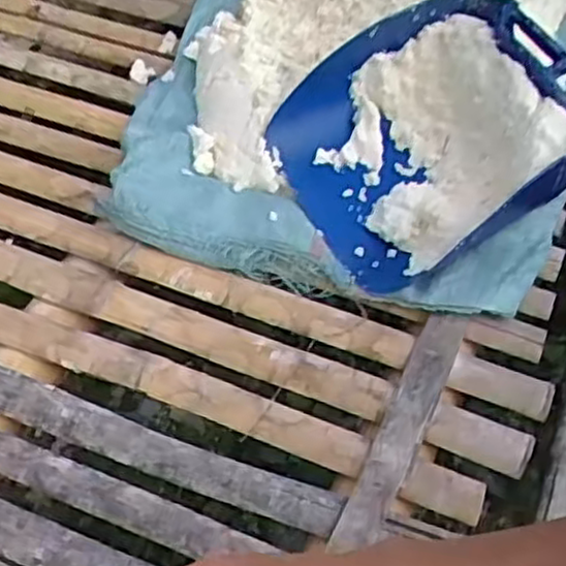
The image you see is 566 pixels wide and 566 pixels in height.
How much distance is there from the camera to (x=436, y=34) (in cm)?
96.9

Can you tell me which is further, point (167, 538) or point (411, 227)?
point (411, 227)

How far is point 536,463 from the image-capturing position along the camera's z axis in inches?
30.60

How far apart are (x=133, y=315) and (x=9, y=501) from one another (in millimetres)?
237

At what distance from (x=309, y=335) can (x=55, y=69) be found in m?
0.566

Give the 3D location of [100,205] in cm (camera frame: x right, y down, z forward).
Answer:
(-21.4, -9.1, 93.1)

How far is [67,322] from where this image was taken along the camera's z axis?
2.853 feet

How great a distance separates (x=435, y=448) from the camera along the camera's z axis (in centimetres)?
78.2

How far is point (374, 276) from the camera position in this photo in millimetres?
892

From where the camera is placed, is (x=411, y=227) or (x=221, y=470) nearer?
(x=221, y=470)

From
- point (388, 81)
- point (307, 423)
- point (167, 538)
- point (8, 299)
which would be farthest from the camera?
point (388, 81)

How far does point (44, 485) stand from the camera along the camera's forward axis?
0.755 meters

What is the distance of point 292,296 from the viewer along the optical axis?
891 mm

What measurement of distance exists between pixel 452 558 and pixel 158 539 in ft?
1.311

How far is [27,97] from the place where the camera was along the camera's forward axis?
3.524 feet

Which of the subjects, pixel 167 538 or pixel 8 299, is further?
pixel 8 299

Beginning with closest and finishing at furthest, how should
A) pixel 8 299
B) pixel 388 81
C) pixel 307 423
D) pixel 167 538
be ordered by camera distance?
pixel 167 538 < pixel 307 423 < pixel 8 299 < pixel 388 81

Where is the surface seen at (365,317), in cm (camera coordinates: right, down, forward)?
(9.1, 3.9, 87.6)

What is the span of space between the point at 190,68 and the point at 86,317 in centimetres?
38.7

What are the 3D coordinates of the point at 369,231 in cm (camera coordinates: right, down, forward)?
(10.1, -6.0, 93.1)

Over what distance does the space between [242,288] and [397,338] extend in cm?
18.2

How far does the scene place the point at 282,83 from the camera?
3.325ft

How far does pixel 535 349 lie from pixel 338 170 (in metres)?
0.316
